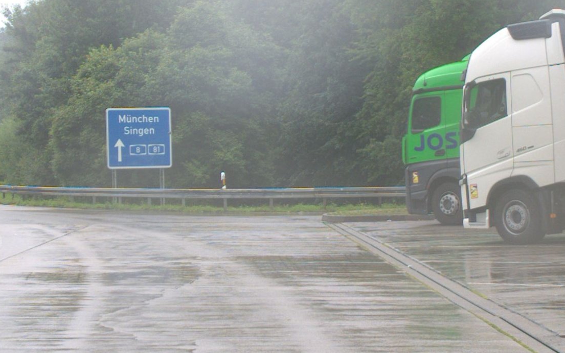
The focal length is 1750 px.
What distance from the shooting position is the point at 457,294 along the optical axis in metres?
20.7

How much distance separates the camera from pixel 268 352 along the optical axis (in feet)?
47.1

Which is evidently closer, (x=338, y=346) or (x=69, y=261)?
(x=338, y=346)

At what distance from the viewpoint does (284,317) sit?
17.4 meters

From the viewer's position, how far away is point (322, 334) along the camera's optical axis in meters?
15.7

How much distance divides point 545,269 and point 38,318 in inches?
585

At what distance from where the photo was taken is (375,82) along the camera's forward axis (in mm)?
79576

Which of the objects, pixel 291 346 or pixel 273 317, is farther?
pixel 273 317

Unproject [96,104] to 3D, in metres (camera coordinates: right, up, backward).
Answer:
(-7.65, 2.93, -72.04)

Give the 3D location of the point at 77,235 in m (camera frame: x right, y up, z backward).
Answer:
(-4.39, -1.27, -37.48)

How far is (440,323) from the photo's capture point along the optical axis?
1646 centimetres

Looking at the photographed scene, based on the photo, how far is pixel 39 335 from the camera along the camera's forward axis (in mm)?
15340

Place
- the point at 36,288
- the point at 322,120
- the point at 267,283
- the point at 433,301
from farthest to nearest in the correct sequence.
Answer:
the point at 322,120 > the point at 267,283 > the point at 36,288 > the point at 433,301

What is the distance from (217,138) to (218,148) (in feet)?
1.56

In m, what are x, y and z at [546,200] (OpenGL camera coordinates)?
(4.48, -0.41, -30.03)

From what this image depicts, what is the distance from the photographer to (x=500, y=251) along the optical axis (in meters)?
30.9

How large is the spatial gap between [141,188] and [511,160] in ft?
139

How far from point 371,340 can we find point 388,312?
268 cm

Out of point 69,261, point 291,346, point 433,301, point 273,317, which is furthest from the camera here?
point 69,261

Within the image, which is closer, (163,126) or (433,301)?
(433,301)

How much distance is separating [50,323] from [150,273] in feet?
25.2

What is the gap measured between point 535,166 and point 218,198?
41.4 meters

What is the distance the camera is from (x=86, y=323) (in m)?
16.7
